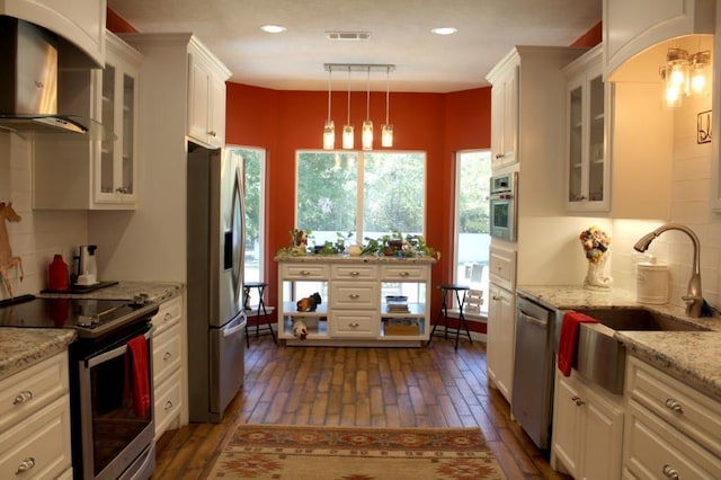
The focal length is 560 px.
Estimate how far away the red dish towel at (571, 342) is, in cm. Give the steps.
Edges: (591, 316), (562, 374)
Real size ≈ 31.0 cm
Size in pixels = √((591 - 562)² + (374 - 316)²) = 65 px
Distance from the camera = focal length · real size / size in pixels = 560 · 31.0 / 65 = 267.1 cm
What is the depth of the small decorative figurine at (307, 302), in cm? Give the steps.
Edges: (296, 309), (321, 298)
Real size ≈ 27.7 cm
Size in pixels = √((321 - 296)² + (309 - 298)²) = 27 px
Distance from the camera = focal length · real size / size in pixels = 560 · 27.7 / 27 = 574.5 cm
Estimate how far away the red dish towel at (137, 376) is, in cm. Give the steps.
Edges: (137, 336), (137, 417)
Real size ≈ 38.0 cm
Size in pixels = 417 - 336 = 81 px
Distance from the camera = focal length · real size / size in pixels = 560 · 38.0 / 81 = 262.7 cm
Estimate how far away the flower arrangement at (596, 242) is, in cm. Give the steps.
Edges: (595, 226), (595, 263)
Real size ≈ 23.9 cm
Size in pixels = 263 - 226 = 37 px
Distance from the camera = focal length · real size / size in pixels = 560 · 23.9 / 37 = 361.7 cm
